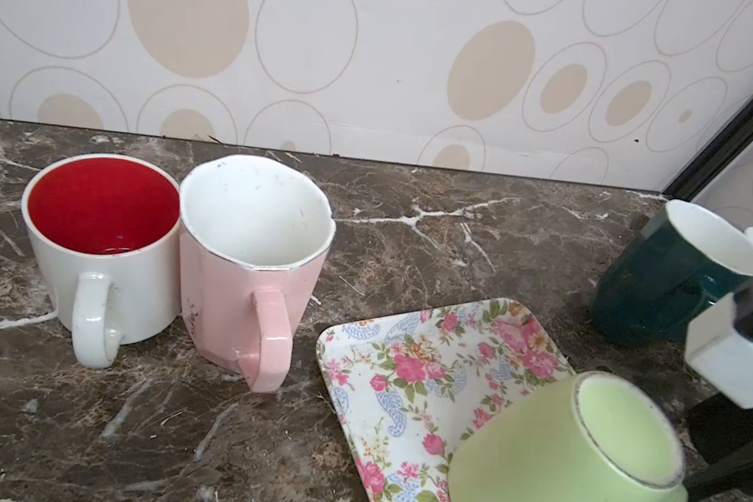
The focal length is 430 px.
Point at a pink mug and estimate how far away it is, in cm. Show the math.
Position in the image: (253, 209)
Edges: (207, 358), (273, 161)
Apparent size = sqrt((273 - 207)^2 + (358 - 161)^2) = 208 px
Physical size: about 11.8 cm
Depth = focal length * physical size / apparent size = 430 * 11.8 / 208 = 24.4 cm
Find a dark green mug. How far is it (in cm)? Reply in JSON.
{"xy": [691, 257], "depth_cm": 33.2}
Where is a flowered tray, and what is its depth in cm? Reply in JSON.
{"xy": [421, 372], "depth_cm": 33.1}
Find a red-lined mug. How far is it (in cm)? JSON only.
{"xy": [99, 204], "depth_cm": 28.1}
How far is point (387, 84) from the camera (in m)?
0.486
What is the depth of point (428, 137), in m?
0.547
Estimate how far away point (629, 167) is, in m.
0.660
